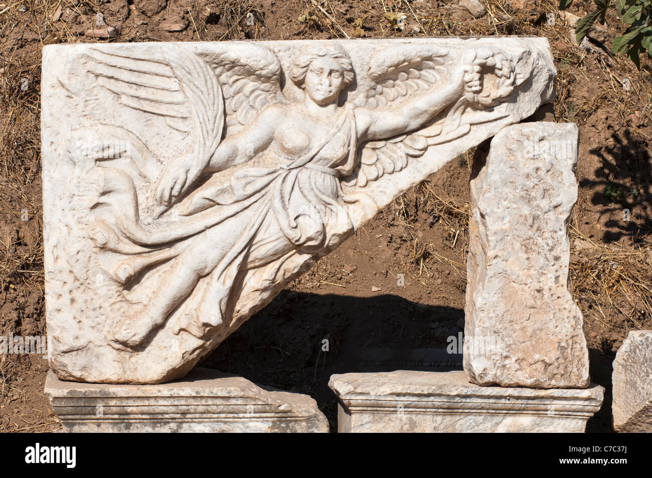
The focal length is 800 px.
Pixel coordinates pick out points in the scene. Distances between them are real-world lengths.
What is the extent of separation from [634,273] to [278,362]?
2.53 metres

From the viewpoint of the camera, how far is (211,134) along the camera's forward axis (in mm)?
3445

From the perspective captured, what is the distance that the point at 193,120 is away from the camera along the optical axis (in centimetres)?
344

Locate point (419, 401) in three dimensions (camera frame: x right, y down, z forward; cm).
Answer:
(41, 72, 358)

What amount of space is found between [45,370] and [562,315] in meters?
3.06

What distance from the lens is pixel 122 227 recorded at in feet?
11.1

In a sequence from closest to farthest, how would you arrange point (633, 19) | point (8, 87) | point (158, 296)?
point (158, 296)
point (633, 19)
point (8, 87)

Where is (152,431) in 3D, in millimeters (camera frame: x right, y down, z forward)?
(-754, 838, 3500)

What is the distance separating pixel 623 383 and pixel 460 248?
226 cm

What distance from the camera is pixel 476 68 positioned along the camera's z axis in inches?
139

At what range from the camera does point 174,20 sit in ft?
19.6

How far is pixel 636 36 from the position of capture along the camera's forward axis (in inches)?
176

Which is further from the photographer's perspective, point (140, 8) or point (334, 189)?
point (140, 8)

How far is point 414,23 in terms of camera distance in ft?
20.8

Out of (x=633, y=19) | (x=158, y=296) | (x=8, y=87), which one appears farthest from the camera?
(x=8, y=87)

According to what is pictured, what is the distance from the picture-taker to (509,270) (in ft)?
11.7

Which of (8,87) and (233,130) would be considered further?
(8,87)

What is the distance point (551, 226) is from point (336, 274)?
7.65 feet

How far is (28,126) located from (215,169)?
2.65 meters

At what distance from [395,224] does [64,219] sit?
3.01 meters

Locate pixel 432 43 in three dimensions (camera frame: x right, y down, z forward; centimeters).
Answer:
(47, -87, 358)

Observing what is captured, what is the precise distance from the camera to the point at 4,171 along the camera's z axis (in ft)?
17.5

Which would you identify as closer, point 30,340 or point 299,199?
point 299,199
